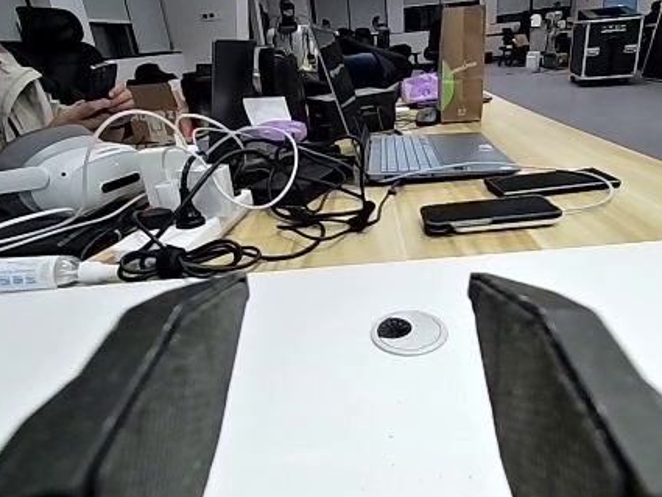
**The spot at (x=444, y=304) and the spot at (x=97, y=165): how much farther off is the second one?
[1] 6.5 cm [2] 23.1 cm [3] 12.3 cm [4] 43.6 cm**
2

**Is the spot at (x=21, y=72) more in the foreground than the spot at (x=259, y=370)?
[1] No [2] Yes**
1

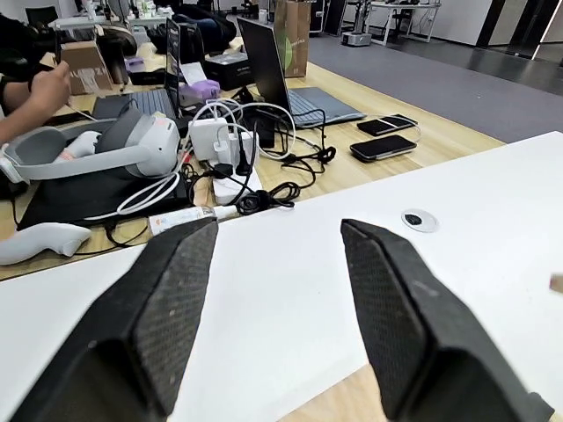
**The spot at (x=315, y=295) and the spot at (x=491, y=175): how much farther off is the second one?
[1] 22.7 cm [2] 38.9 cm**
1

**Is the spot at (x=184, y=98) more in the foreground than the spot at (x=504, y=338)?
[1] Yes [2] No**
2

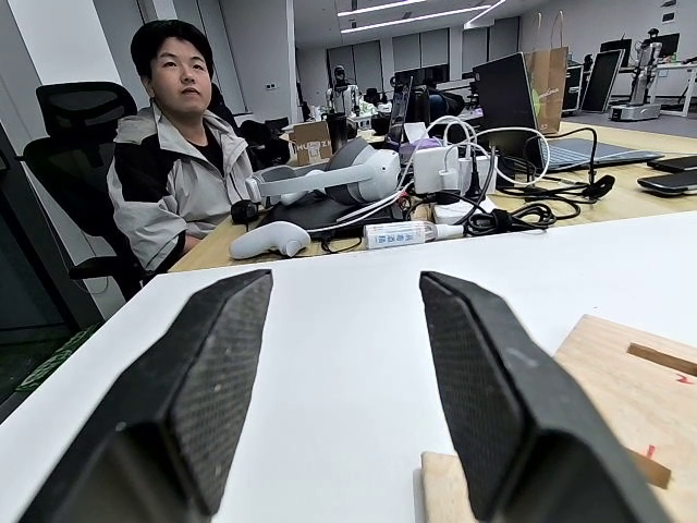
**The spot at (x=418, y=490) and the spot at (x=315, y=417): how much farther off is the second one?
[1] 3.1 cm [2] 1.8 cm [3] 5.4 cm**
3

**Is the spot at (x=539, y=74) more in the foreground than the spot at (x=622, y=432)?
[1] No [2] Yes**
1

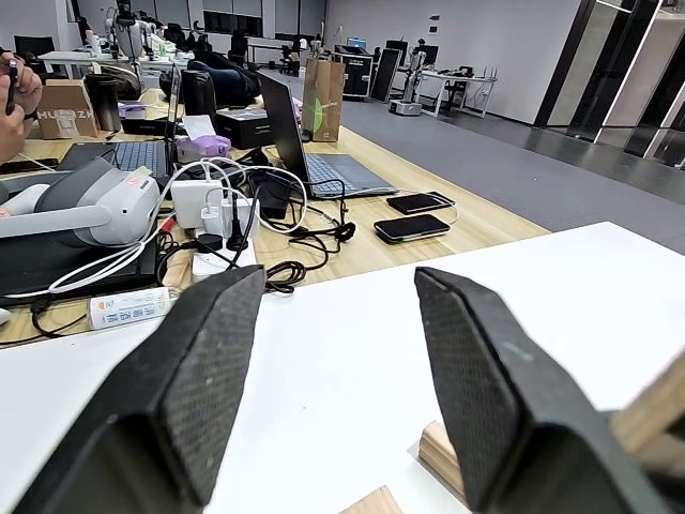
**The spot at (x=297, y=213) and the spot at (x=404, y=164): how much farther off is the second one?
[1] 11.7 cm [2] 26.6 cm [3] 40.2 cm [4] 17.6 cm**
3

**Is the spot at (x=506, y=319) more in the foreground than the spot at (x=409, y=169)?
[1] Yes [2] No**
1

